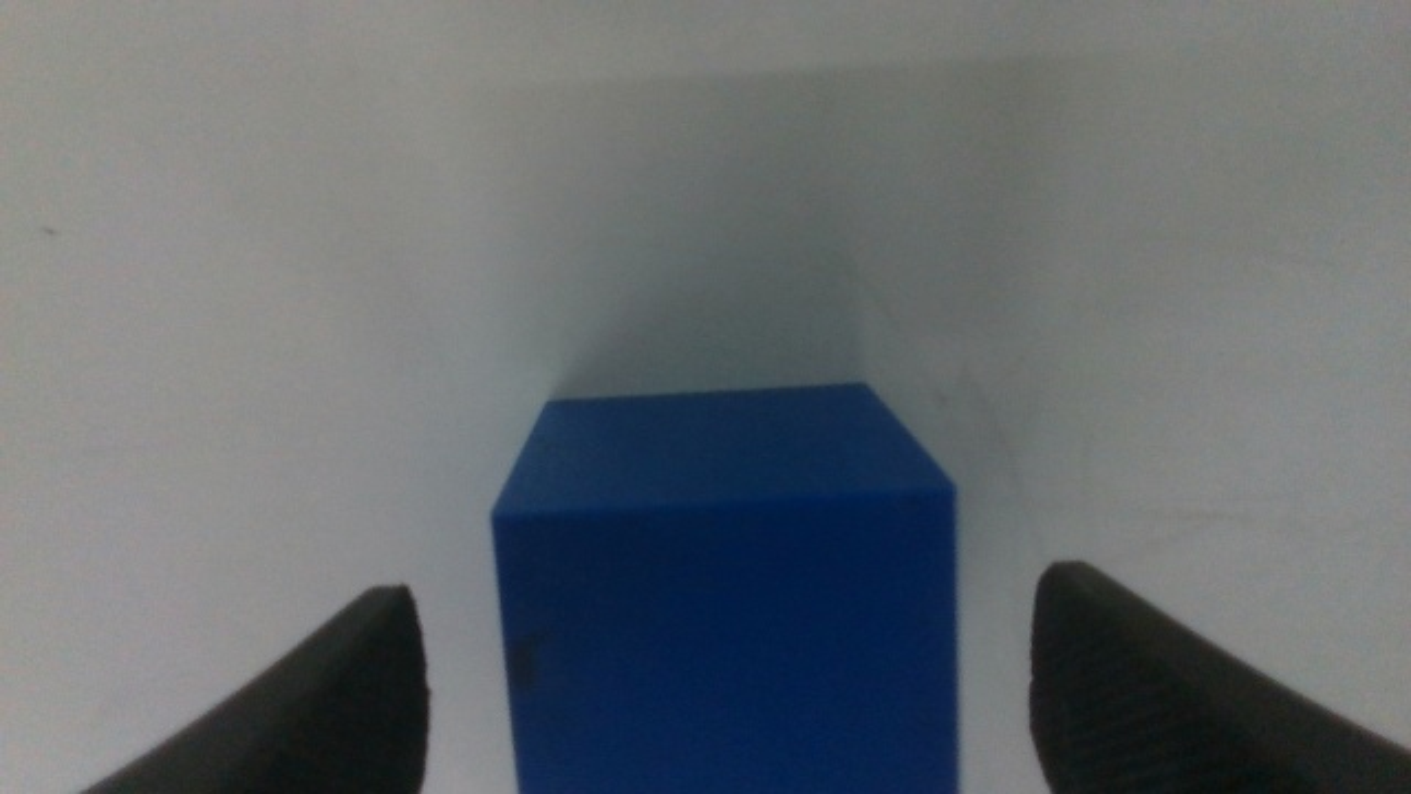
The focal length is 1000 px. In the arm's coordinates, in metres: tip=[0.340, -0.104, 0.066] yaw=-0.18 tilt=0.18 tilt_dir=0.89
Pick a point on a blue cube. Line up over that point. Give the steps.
Blue cube: at (728, 508)
Spot straight below the gripper: (738, 657)
Offset right in the image ≈ -0.001 m
Offset up in the image ≈ 0.022 m
Image right, in the arm's axes = (cos(yaw), sin(yaw)) = (cos(-0.18), sin(-0.18)) = (0.984, -0.179)
Image up, in the arm's axes = (-sin(yaw), cos(yaw)) = (0.179, 0.984)
Move = offset right × image right + offset up × image up = -0.001 × (0.984, -0.179) + 0.022 × (0.179, 0.984) = (0.003, 0.022) m
New position = tip + move = (0.340, -0.104) + (0.003, 0.022) = (0.343, -0.082) m
Length of the move = √(0.003² + 0.022²) = 0.022 m
Lined up before moving (within 0.02 m)? 0.022 ≥ 0.02, so no
